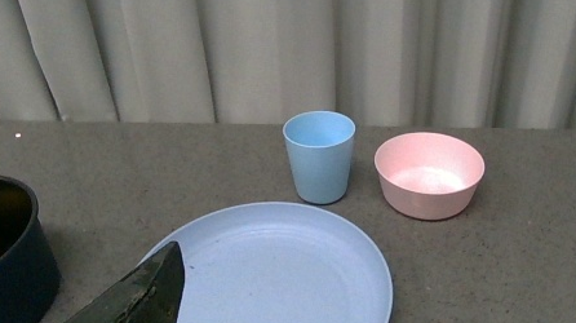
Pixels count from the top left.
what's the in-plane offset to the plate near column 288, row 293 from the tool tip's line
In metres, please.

left: 0.057 and down: 0.273

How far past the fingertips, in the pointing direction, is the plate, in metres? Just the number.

0.246

